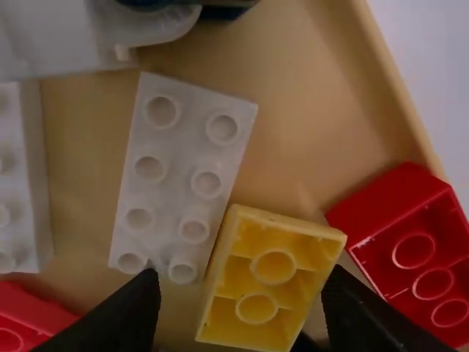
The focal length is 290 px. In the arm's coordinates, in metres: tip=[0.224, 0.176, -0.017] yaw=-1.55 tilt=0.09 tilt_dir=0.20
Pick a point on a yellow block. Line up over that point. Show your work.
Yellow block: at (258, 307)
Going straight down, the gripper lands at: (242, 282)
Error right in the picture ≈ 0.005 m
Error up in the picture ≈ 0.000 m
Picture right, in the arm's axes = (cos(yaw), sin(yaw)) = (cos(-1.55), sin(-1.55)) = (0.021, -1.000)
Picture up, in the arm's axes = (-sin(yaw), cos(yaw)) = (1.000, 0.021)
Move = error right × picture right + error up × picture up = 0.005 × (0.021, -1.000) + 0.000 × (1.000, 0.021) = (0.000, -0.005) m
New position = tip + move = (0.224, 0.176) + (0.000, -0.005) = (0.224, 0.171) m
Distance to move = √(0.000² + (-0.005)²) = 0.005 m
Lined up before moving (within 0.02 m)? 0.005 < 0.02, so yes
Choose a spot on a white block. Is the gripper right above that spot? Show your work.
White block: at (176, 172)
Going straight down, the gripper lands at: (242, 282)
Error right in the picture ≈ -0.018 m
Error up in the picture ≈ 0.039 m
Picture right, in the arm's axes = (cos(yaw), sin(yaw)) = (cos(-1.55), sin(-1.55)) = (0.021, -1.000)
Picture up, in the arm's axes = (-sin(yaw), cos(yaw)) = (1.000, 0.021)
Move = error right × picture right + error up × picture up = -0.018 × (0.021, -1.000) + 0.039 × (1.000, 0.021) = (0.039, 0.019) m
New position = tip + move = (0.224, 0.176) + (0.039, 0.019) = (0.263, 0.195) m
Distance to move = √(0.039² + 0.019²) = 0.043 m
Lined up (within 0.02 m)? 0.043 ≥ 0.02, so no
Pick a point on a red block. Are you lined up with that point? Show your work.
Red block: at (440, 257)
Going straight down, the gripper lands at: (242, 282)
Error right in the picture ≈ 0.060 m
Error up in the picture ≈ 0.013 m
Picture right, in the arm's axes = (cos(yaw), sin(yaw)) = (cos(-1.55), sin(-1.55)) = (0.021, -1.000)
Picture up, in the arm's axes = (-sin(yaw), cos(yaw)) = (1.000, 0.021)
Move = error right × picture right + error up × picture up = 0.060 × (0.021, -1.000) + 0.013 × (1.000, 0.021) = (0.014, -0.060) m
New position = tip + move = (0.224, 0.176) + (0.014, -0.060) = (0.238, 0.116) m
Distance to move = √(0.014² + (-0.060)²) = 0.062 m
Lined up (within 0.02 m)? 0.062 ≥ 0.02, so no
